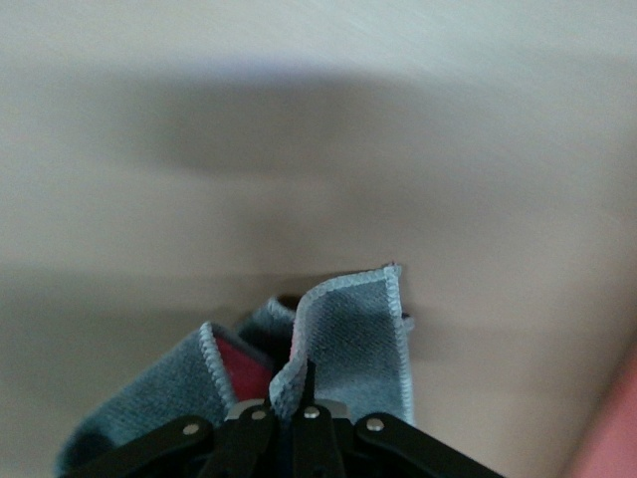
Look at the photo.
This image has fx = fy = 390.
Is the cloth at (339,350) farther from the camera than pixel (124,24), or is it the other way around?
Answer: Comparing the cloth at (339,350) with pixel (124,24), the object at greater depth is the cloth at (339,350).
Could you work out the distance between the cloth at (339,350) and pixel (114,26)? Measure in centimetres. Round it.
Answer: Taking depth into account, the cloth at (339,350) and pixel (114,26) are 14 cm apart.
How far do you reckon pixel (124,24) is from pixel (381,268)? Measure in centimetres. Round it.
Answer: distance from pixel (124,24) to pixel (381,268) is roughly 12 cm
From where this photo was taken, how far away is pixel (86,306)? Measure in centimetres. Round it.
Answer: Pixel (86,306) appears at a camera distance of 17 cm.
